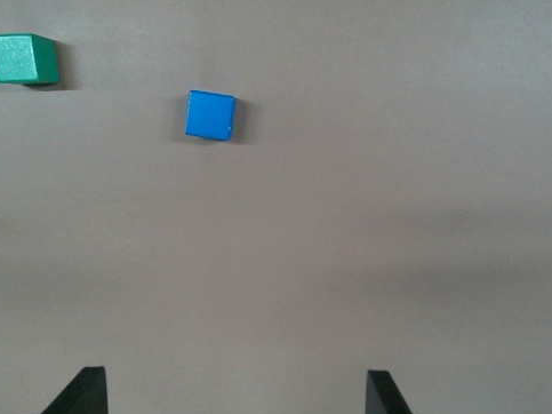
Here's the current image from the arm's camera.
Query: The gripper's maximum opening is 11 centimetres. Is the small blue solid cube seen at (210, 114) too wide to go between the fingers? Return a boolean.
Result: false
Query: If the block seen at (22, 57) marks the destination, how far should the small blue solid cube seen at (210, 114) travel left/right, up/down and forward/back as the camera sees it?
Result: 20.2 centimetres to the left; 5.8 centimetres up; 2.0 centimetres back
